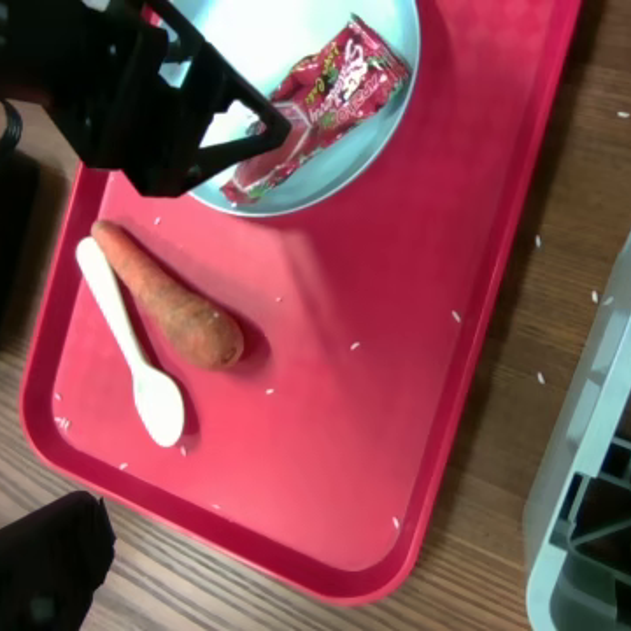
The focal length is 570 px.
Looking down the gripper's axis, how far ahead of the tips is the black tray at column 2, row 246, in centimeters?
31.9 centimeters from the fingertips.
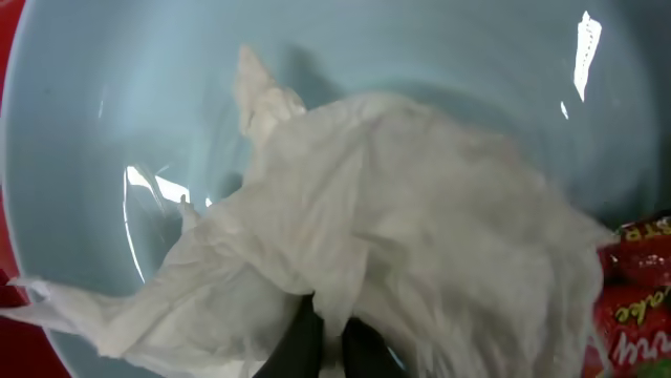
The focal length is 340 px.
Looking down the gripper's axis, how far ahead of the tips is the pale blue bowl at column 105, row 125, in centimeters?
2.5 centimeters from the fingertips.
